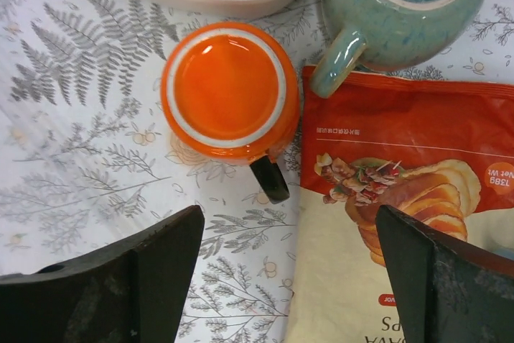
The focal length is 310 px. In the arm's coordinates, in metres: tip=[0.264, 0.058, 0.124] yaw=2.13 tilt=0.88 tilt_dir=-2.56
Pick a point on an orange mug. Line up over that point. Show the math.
Orange mug: pixel (230, 90)
Spot straight below the gripper: (295, 196)
Error right in the picture ≈ -0.036 m
Error up in the picture ≈ 0.067 m
Picture right, in the arm's axes = (cos(yaw), sin(yaw)) = (cos(2.13), sin(2.13)) = (-0.531, 0.848)
Picture up, in the arm's axes = (-sin(yaw), cos(yaw)) = (-0.848, -0.531)
Move = error right × picture right + error up × picture up = -0.036 × (-0.531, 0.848) + 0.067 × (-0.848, -0.531) = (-0.038, -0.066) m
Goal = tip + move = (0.264, 0.058) + (-0.038, -0.066) = (0.226, -0.008) m
Length of the move = √((-0.038)² + (-0.066)²) = 0.076 m
Lined up to begin with (within 0.02 m)? 0.076 ≥ 0.02, so no
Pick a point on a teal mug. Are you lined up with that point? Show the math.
Teal mug: pixel (393, 26)
Spot straight below the gripper: (295, 196)
Error right in the picture ≈ 0.061 m
Error up in the picture ≈ 0.106 m
Picture right, in the arm's axes = (cos(yaw), sin(yaw)) = (cos(2.13), sin(2.13)) = (-0.531, 0.848)
Picture up, in the arm's axes = (-sin(yaw), cos(yaw)) = (-0.848, -0.531)
Move = error right × picture right + error up × picture up = 0.061 × (-0.531, 0.848) + 0.106 × (-0.848, -0.531) = (-0.122, -0.005) m
Goal = tip + move = (0.264, 0.058) + (-0.122, -0.005) = (0.142, 0.053) m
Length of the move = √((-0.122)² + (-0.005)²) = 0.122 m
Lined up (within 0.02 m)? 0.122 ≥ 0.02, so no
